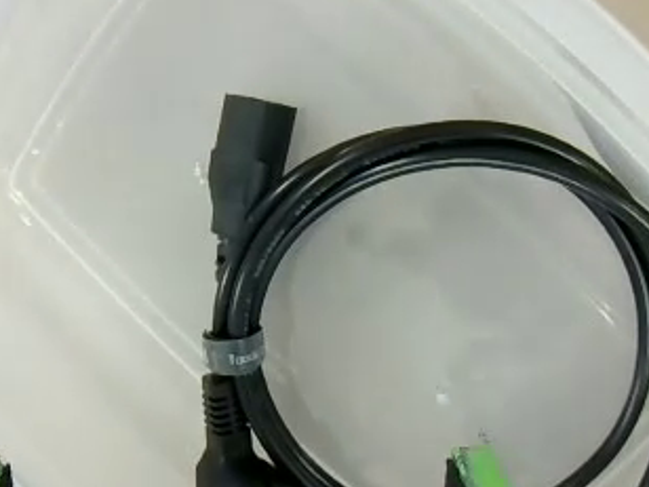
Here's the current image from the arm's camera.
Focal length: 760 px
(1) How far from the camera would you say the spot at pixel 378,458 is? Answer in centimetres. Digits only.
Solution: 26.9
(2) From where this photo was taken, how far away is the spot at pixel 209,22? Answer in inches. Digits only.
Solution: 9.9
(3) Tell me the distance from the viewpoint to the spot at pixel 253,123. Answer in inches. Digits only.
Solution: 9.1
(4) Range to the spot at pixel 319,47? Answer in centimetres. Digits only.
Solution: 24.6
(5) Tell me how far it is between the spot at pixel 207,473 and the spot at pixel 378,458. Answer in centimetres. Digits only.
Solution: 6.3
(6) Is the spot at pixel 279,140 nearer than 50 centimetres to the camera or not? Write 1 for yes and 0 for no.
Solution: 1
